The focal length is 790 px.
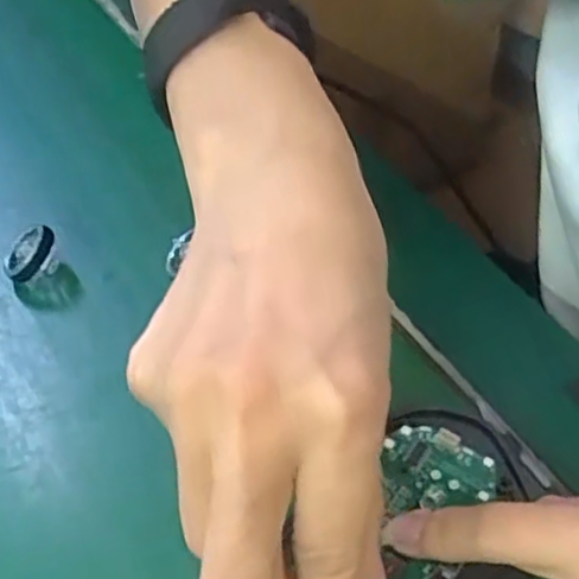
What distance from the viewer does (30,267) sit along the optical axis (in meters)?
0.336

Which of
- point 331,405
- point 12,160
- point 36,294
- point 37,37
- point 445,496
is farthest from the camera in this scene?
point 37,37

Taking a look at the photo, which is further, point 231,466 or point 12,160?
point 12,160

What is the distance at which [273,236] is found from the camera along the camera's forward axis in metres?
0.207

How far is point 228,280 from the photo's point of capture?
19.9 cm

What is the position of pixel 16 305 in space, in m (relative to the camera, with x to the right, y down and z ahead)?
(-0.116, 0.007, 0.340)

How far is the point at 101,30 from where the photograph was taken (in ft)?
1.611

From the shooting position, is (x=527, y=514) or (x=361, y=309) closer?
(x=361, y=309)

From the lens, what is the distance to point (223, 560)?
0.590 feet

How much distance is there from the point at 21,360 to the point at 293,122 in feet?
0.526

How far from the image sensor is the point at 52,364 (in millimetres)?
322

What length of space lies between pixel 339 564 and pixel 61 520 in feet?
0.549

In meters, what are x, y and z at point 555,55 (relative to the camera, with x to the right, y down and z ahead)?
(0.114, -0.101, 0.336)

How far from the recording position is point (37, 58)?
0.491 meters

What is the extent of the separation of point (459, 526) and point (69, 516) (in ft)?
0.551

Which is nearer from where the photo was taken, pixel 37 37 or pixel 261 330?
pixel 261 330

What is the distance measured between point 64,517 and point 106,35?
297 mm

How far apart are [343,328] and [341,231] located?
3.2 centimetres

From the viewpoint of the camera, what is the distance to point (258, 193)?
21.6 centimetres

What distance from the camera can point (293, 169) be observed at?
22.1 centimetres

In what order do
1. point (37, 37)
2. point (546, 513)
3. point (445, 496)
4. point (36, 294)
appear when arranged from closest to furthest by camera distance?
point (546, 513), point (445, 496), point (36, 294), point (37, 37)

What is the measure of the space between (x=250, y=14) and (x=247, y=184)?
0.245 feet

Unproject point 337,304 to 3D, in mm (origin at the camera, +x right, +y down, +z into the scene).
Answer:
(12, 4, 192)
